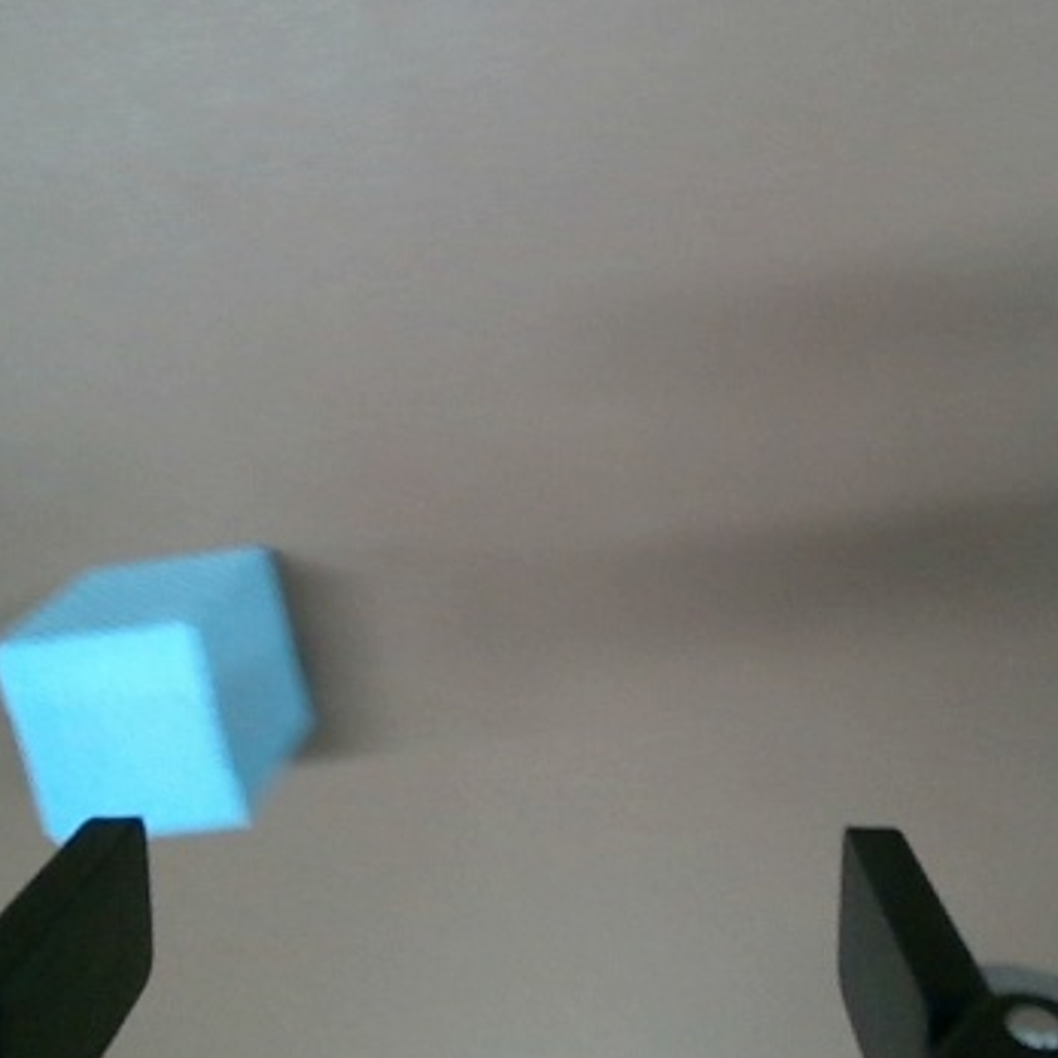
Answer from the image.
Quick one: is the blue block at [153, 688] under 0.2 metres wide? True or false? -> true
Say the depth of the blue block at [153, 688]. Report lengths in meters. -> I'd estimate 0.315 metres.
